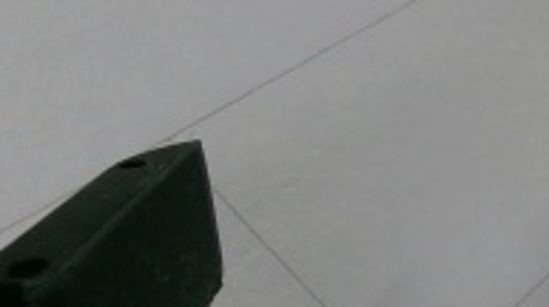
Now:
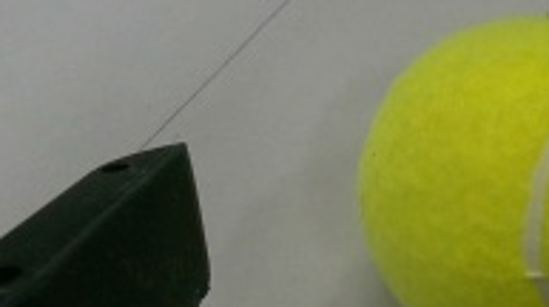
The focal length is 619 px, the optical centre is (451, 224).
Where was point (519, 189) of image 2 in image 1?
out of view
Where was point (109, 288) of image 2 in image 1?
on the gripper
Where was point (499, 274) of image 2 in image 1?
out of view
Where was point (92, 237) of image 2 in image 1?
on the gripper
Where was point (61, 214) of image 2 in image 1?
on the gripper
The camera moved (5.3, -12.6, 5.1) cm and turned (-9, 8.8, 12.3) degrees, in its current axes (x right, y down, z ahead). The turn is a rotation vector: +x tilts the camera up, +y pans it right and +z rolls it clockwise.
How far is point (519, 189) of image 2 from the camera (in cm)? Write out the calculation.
Same point in image 1: out of view, so can't triangulate
Depth ~ 9.3 cm
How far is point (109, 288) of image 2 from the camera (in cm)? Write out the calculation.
Same point in image 1: it moves with the camera, so can't triangulate
Depth ~ 7.1 cm
